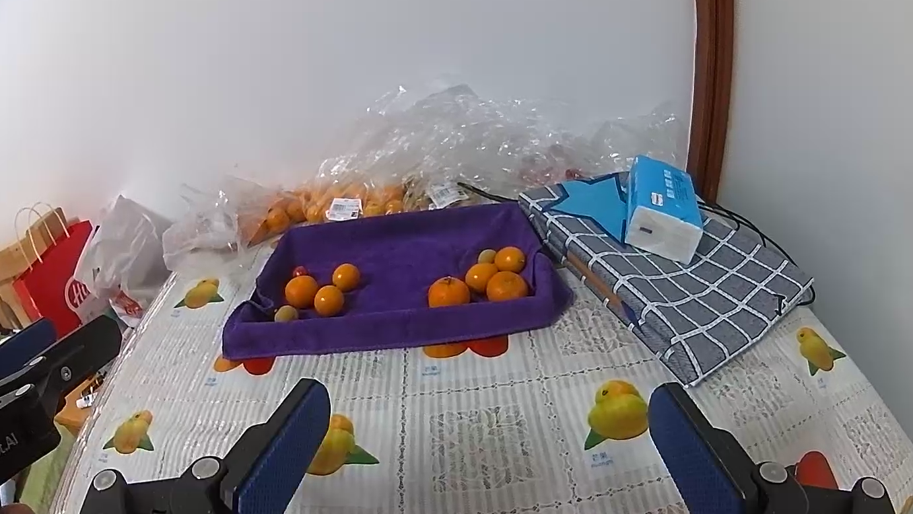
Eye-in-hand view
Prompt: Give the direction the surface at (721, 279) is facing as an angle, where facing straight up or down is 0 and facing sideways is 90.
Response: About 12°

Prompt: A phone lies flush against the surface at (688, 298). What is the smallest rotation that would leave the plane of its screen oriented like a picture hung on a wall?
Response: About 80°

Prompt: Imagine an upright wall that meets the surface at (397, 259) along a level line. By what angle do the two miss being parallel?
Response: About 89°

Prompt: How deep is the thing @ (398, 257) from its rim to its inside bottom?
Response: About 3 centimeters

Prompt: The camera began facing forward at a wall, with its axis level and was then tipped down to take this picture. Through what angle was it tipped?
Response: About 33°

